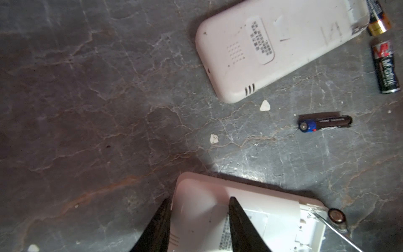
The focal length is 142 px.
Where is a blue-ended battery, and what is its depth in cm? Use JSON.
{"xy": [325, 125], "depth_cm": 11.2}
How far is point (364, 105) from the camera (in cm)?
12.8
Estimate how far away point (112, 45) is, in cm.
9.6
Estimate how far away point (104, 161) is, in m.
0.100
